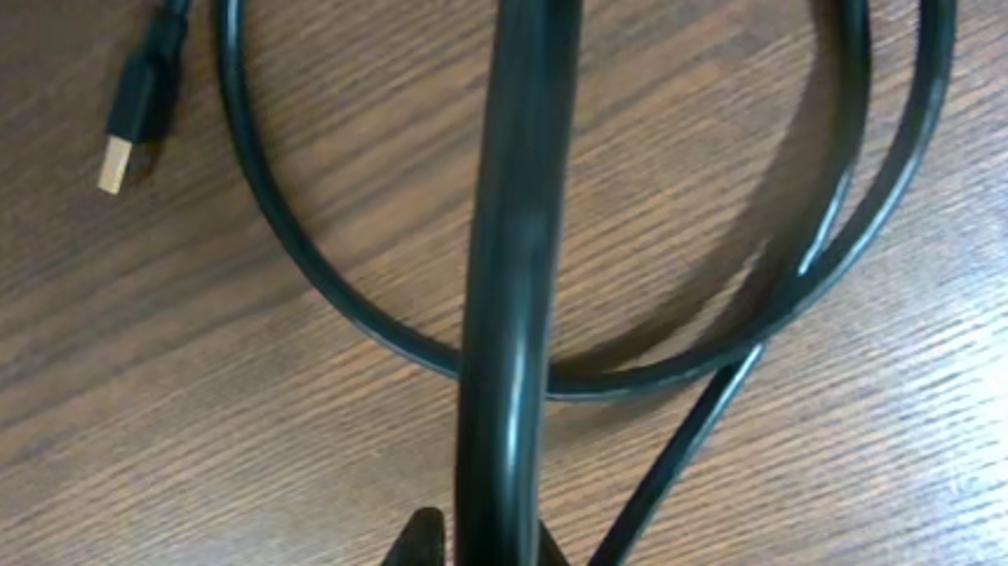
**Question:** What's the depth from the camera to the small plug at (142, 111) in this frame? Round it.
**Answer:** 16 cm

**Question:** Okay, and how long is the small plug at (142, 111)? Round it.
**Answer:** 4 cm

